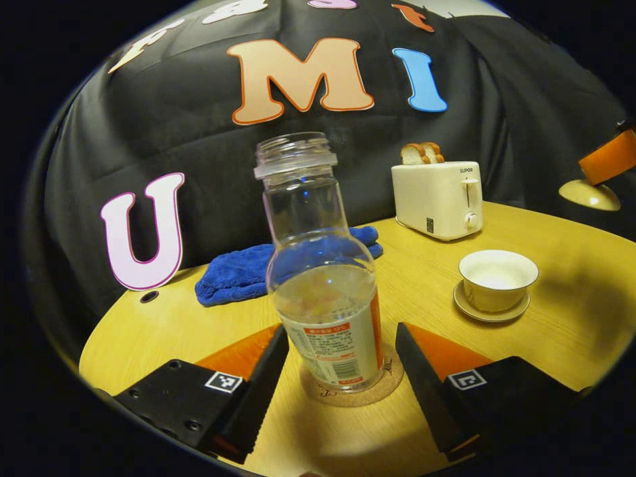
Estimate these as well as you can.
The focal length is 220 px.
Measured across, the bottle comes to 5.1 centimeters.
